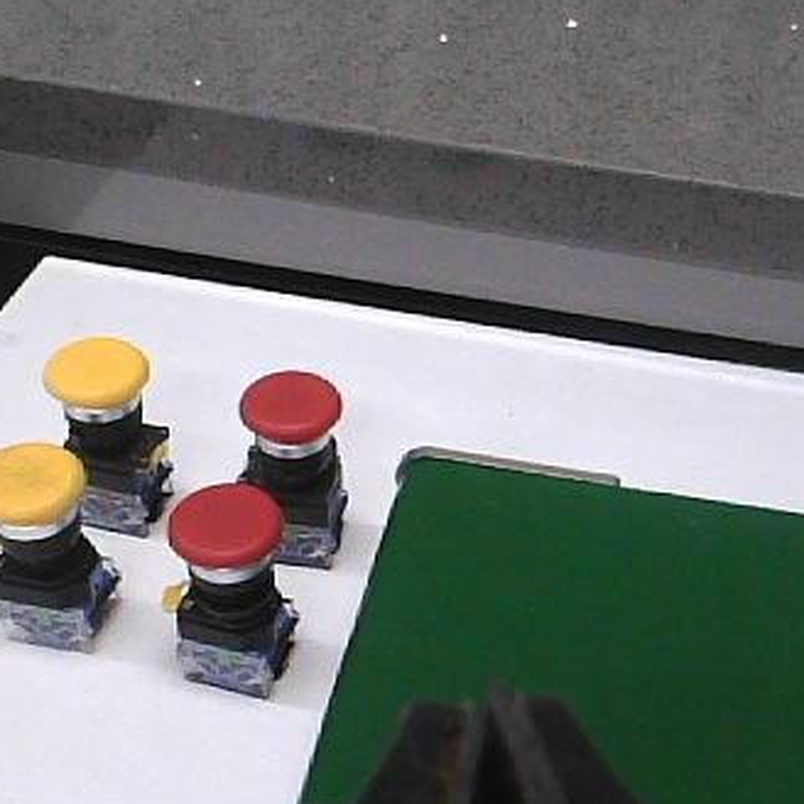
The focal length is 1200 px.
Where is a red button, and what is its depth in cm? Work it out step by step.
Position in the image: (288, 408)
Opposite edges: (241, 408), (341, 408)
Span in the image = 341 - 241 = 100 px
Physical span ≈ 3.7 cm
Depth = focal length * physical span / span in the image = 1200 * 3.7 / 100 = 44.4 cm
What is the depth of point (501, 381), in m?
0.59
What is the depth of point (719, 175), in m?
0.55
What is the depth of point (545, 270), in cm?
59.8
